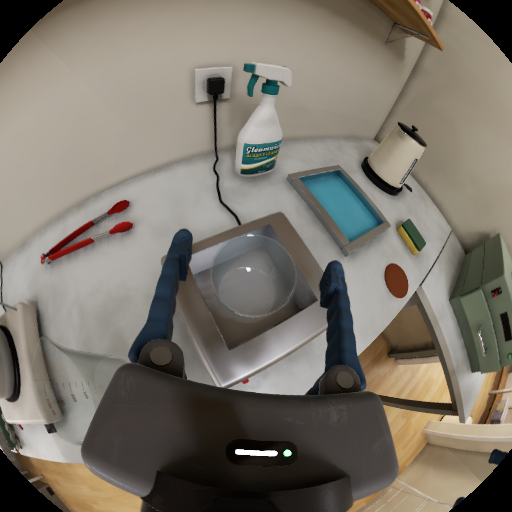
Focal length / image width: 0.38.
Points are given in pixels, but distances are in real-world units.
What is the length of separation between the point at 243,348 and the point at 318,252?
0.852ft

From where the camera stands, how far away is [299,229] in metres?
0.394

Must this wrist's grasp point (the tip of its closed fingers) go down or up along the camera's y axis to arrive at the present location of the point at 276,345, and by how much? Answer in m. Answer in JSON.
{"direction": "down", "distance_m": 0.091}

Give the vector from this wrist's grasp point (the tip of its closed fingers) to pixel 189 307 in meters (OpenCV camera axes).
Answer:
(-0.074, 0.052, 0.015)

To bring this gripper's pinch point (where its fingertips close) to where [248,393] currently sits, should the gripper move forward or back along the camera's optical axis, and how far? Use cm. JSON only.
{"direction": "back", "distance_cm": 12.7}

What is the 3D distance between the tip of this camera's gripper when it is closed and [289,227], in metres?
0.098

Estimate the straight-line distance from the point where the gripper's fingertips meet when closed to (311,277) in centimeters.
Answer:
8.5

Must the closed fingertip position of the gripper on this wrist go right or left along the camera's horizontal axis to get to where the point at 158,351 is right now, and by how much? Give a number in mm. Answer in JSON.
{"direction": "left", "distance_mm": 41}

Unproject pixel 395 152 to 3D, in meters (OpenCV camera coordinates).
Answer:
(0.422, -0.313, 0.416)

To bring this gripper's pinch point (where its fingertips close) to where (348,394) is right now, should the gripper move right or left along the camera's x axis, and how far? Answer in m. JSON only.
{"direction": "right", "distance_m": 0.031}

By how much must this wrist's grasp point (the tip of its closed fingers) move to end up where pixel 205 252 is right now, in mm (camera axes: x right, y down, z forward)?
(-65, -7, 55)

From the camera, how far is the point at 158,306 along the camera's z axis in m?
0.086

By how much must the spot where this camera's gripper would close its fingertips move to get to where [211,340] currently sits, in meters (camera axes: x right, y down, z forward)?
(-0.049, 0.083, 0.004)

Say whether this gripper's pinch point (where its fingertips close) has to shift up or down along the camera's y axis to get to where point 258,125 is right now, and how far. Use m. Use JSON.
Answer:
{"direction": "up", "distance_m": 0.261}

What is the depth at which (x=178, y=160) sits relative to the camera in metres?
0.443

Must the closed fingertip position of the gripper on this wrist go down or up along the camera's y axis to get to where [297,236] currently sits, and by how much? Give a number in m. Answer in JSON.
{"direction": "up", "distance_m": 0.029}

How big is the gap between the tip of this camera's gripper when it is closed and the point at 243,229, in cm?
7.8

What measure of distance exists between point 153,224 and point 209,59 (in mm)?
373

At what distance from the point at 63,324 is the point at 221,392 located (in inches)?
16.68

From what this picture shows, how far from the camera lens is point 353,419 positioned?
0.134 feet
